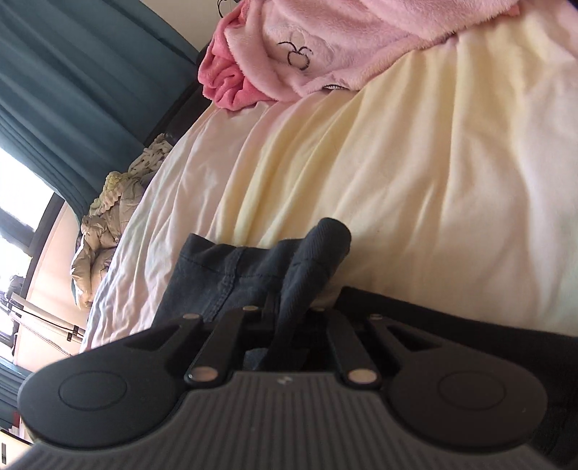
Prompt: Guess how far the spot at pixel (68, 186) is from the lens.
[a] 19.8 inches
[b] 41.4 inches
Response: b

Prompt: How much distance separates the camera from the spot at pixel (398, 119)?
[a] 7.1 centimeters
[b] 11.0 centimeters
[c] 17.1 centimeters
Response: c

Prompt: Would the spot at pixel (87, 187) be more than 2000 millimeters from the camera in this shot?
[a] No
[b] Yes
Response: a

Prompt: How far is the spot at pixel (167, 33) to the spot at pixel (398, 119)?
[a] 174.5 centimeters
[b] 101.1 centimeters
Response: a

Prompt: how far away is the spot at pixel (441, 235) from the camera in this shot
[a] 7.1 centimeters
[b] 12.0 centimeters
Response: b

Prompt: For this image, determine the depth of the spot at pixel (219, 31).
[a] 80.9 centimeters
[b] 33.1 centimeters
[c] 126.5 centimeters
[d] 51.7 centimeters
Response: b

